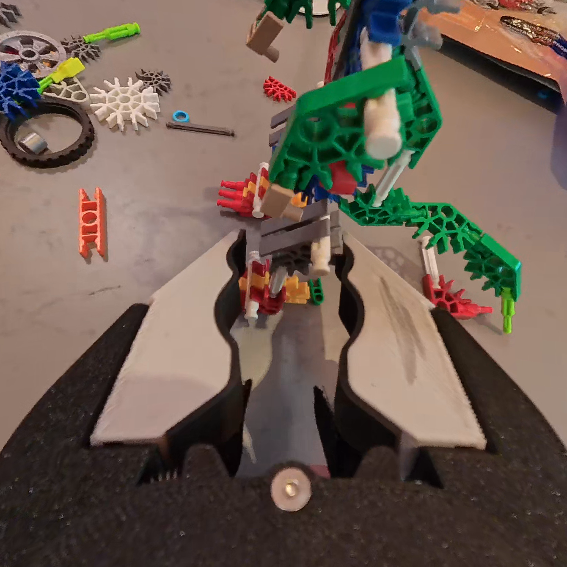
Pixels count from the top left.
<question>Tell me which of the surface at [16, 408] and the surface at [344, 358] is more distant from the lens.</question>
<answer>Given the surface at [16, 408] and the surface at [344, 358], the farther one from the lens is the surface at [16, 408].</answer>
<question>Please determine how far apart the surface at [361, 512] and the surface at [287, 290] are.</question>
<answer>A string stretched from the surface at [361, 512] to the surface at [287, 290] would measure 4.6 inches.</answer>
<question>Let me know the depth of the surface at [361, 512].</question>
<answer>From where the picture was taken, the surface at [361, 512] is about 2.0 inches away.</answer>
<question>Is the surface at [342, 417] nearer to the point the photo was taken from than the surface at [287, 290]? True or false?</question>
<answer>true</answer>
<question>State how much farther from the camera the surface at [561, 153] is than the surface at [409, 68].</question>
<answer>Along the optical axis, the surface at [561, 153] is offset behind the surface at [409, 68] by 6.5 inches.</answer>
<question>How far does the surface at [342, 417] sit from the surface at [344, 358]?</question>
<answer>The Euclidean distance from the surface at [344, 358] to the surface at [342, 417] measures 0.5 inches.</answer>
